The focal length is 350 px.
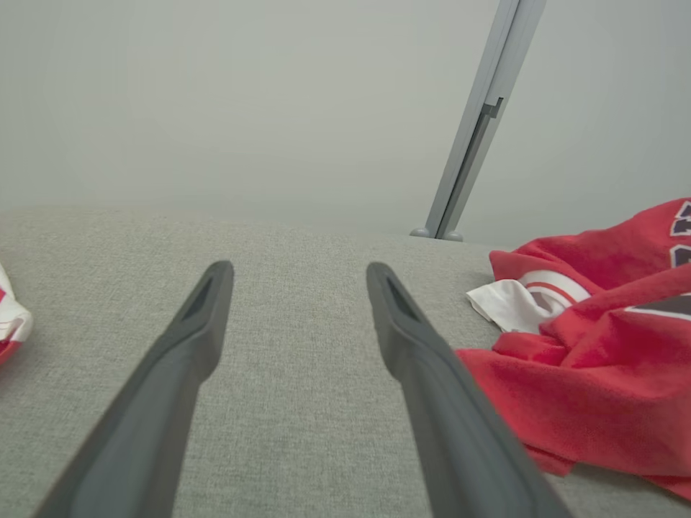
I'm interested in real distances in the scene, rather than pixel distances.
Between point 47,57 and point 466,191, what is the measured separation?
31.43 inches

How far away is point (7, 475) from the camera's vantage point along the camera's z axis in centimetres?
14.2

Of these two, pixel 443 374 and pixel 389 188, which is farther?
pixel 389 188

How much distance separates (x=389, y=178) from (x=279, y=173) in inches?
8.31

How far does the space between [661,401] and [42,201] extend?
948 mm

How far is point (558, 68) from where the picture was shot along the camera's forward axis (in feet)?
1.972

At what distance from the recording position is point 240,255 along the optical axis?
32.4 centimetres

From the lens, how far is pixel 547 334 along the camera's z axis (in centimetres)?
23.7

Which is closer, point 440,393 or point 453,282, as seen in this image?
point 440,393

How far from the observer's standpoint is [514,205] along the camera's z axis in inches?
28.97

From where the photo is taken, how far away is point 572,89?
620mm

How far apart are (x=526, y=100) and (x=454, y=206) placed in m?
0.220

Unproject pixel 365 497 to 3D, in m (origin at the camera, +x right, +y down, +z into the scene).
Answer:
(0.009, 0.113, 0.170)

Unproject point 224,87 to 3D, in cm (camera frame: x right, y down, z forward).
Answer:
(-20.9, -29.7, 58.2)

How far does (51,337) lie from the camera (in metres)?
0.208

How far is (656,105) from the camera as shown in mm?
639
